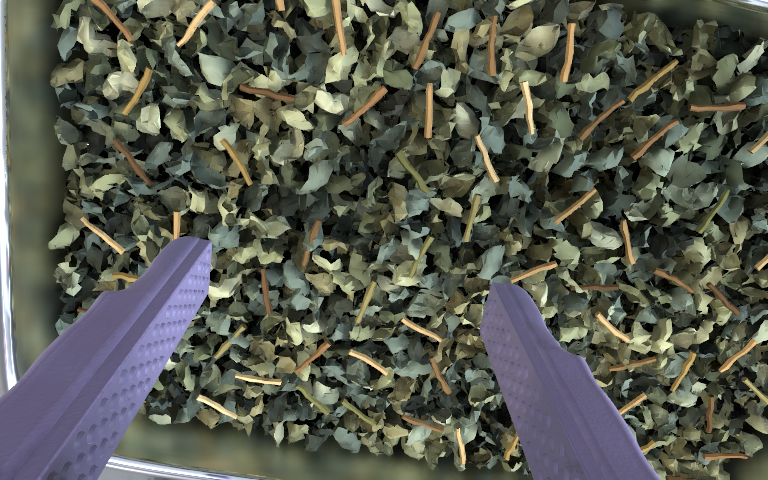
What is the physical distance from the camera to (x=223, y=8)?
0.182 meters

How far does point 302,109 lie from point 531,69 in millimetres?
78

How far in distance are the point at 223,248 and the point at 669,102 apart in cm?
16.9

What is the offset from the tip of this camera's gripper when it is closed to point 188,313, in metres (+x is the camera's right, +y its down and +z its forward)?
(-0.040, 0.005, -0.024)

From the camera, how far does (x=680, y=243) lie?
0.683 ft

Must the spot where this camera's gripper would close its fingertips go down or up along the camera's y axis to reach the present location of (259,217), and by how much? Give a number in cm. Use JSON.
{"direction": "up", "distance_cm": 2.2}

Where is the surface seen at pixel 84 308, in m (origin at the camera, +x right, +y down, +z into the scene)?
(-0.110, 0.025, 0.209)

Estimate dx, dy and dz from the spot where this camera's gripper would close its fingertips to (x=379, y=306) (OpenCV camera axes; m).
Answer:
(0.008, 0.012, 0.049)

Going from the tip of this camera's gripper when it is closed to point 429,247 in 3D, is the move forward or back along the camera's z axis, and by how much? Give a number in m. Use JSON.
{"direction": "forward", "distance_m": 0.041}

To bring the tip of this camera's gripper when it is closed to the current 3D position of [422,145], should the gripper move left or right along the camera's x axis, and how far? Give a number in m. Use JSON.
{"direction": "right", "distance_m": 0.023}

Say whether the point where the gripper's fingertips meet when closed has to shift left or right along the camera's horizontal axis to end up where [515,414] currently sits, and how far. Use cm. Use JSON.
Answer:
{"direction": "right", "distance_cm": 4.0}

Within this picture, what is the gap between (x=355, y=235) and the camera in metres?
0.217

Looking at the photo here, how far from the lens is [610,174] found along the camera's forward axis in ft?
0.670

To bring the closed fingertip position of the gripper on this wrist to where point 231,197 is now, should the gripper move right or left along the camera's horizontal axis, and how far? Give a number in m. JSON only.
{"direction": "left", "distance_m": 0.043}

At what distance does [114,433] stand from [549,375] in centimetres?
8.7

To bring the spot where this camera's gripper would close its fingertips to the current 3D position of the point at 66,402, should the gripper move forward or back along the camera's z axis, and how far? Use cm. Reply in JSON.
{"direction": "back", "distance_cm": 7.8}

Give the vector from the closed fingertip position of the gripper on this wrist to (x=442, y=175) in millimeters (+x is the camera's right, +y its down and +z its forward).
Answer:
(30, -36, 30)

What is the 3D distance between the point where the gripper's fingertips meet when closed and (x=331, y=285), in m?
0.044

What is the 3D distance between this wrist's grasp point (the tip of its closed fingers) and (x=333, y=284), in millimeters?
45

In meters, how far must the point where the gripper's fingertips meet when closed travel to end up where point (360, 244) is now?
0.046
